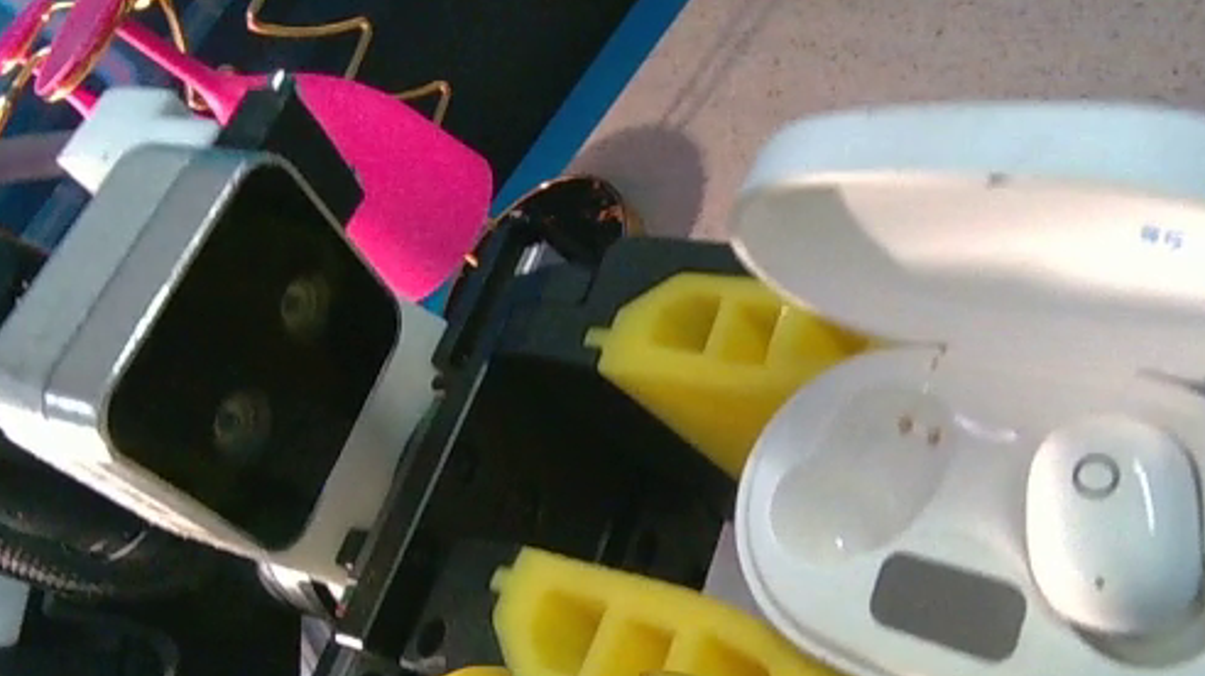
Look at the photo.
Which side edge, right or left, would the earbud near x=1113, y=515 leave the frame through if it took the shortest horizontal path out?
=> right
Which half of the picture (right or left) would you mask so that the white charging case near x=1059, y=263 disappears?
=> right
